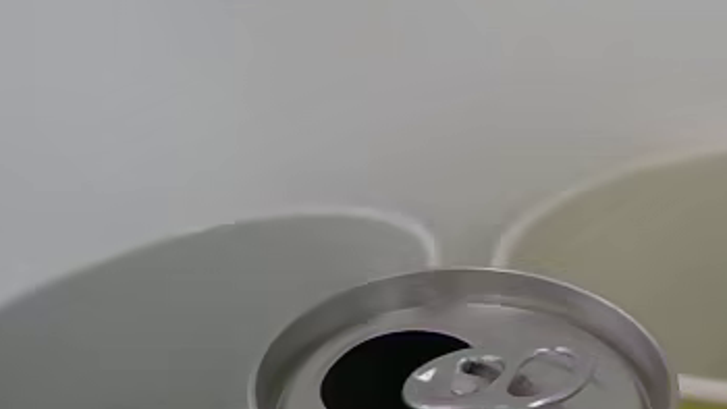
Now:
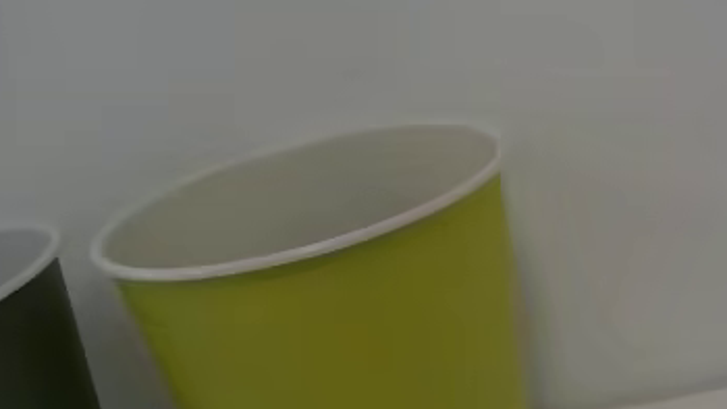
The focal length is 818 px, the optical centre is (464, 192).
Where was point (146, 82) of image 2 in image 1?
[547, 50]
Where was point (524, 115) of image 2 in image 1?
out of view
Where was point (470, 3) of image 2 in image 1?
out of view
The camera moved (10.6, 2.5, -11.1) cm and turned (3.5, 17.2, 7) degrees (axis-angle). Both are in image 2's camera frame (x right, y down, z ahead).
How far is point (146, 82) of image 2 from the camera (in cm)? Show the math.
Same point in image 1: (547, 50)
Lens distortion: small
With the camera's turn undone = (547, 50) rotated by (-3.5, -17.2, -7) degrees = (285, 105)
Shift in x = 285 − 146 = 139 px
Pixels from centre = 285 − 464 = -179 px
Depth = (focal length × move right − pixels from centre × move ahead) / shift = (818 × 10.6 − (-179) × (-11.1)) / 139 = (8670.8 − 1986.9) / 139 = 6683.9 / 139 = 48.1 cm
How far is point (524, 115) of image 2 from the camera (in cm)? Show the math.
Same point in image 1: out of view, so can't triangulate
Estimated depth ≈ 49.2 cm
